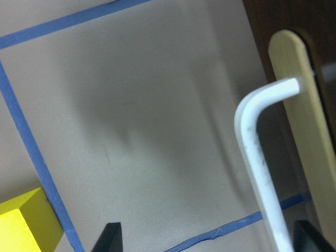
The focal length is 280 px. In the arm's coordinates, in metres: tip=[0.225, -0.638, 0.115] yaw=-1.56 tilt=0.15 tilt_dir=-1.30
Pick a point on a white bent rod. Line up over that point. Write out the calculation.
White bent rod: at (254, 139)
Going straight down, the gripper lands at: (179, 176)
Gap right in the picture ≈ 0.024 m
Gap up in the picture ≈ 0.052 m
Picture right, in the arm's axes = (cos(yaw), sin(yaw)) = (cos(-1.56), sin(-1.56)) = (0.011, -1.000)
Picture up, in the arm's axes = (-sin(yaw), cos(yaw)) = (1.000, 0.011)
Move = gap right × picture right + gap up × picture up = 0.024 × (0.011, -1.000) + 0.052 × (1.000, 0.011) = (0.052, -0.023) m
Goal = tip + move = (0.225, -0.638) + (0.052, -0.023) = (0.277, -0.661) m
Distance to move = √(0.052² + (-0.023)²) = 0.057 m
Already lined up (within 0.02 m)? 0.057 ≥ 0.02, so no
